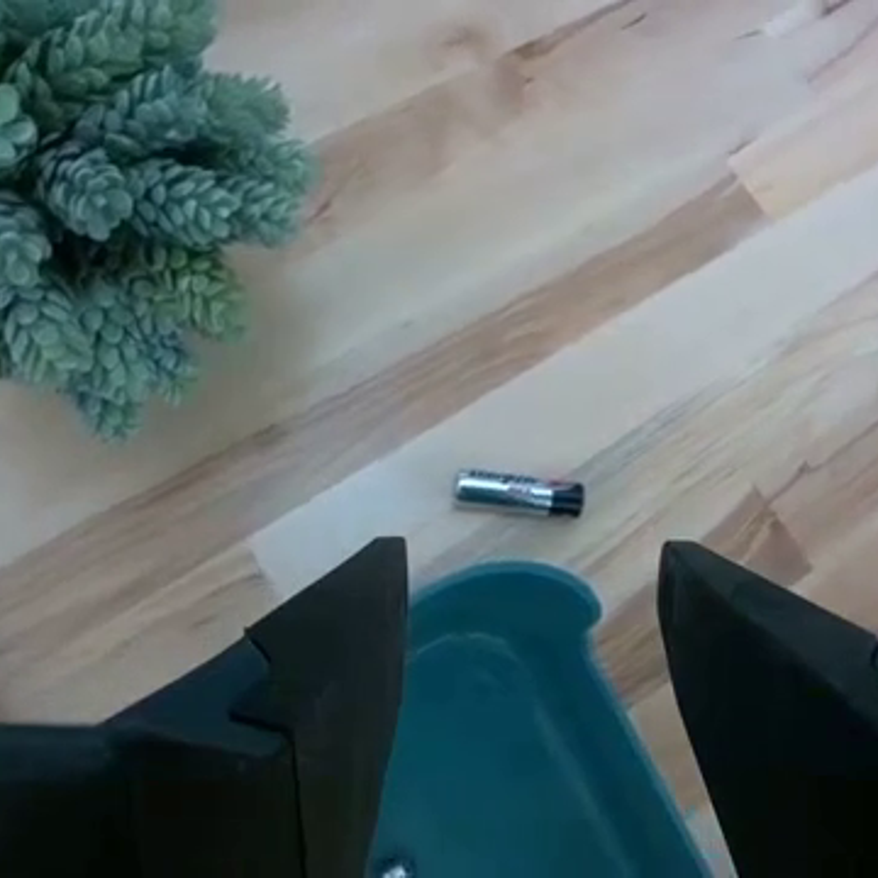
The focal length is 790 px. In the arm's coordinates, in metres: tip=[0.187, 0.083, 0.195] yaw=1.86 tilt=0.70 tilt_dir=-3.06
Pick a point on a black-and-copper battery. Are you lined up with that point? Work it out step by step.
Black-and-copper battery: pixel (501, 491)
Where the gripper would land if lowered vertically: (404, 671)
Error right in the image ~ 0.035 m
Error up in the image ~ 0.067 m
Image right, in the arm's axes = (cos(yaw), sin(yaw)) = (cos(1.86), sin(1.86)) = (-0.285, 0.958)
Image up, in the arm's axes = (-sin(yaw), cos(yaw)) = (-0.958, -0.285)
Move = error right * image right + error up * image up = 0.035 * (-0.285, 0.958) + 0.067 * (-0.958, -0.285) = (-0.074, 0.014) m
Goal = tip + move = (0.187, 0.083) + (-0.074, 0.014) = (0.113, 0.097) m
Distance to move = sqrt((-0.074)**2 + 0.014**2) = 0.075 m
Lined up (within 0.02 m)? 0.075 >= 0.02, so no
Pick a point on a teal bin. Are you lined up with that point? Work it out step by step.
Teal bin: pixel (530, 796)
Where the gripper would land if lowered vertically: (404, 671)
Error right in the image ~ 0.047 m
Error up in the image ~ -0.043 m
Image right, in the arm's axes = (cos(yaw), sin(yaw)) = (cos(1.86), sin(1.86)) = (-0.285, 0.958)
Image up, in the arm's axes = (-sin(yaw), cos(yaw)) = (-0.958, -0.285)
Move = error right * image right + error up * image up = 0.047 * (-0.285, 0.958) + (-0.043) * (-0.958, -0.285) = (0.028, 0.057) m
Goal = tip + move = (0.187, 0.083) + (0.028, 0.057) = (0.215, 0.140) m
Distance to move = sqrt(0.028**2 + 0.057**2) = 0.064 m
Lined up (within 0.02 m)? 0.064 >= 0.02, so no
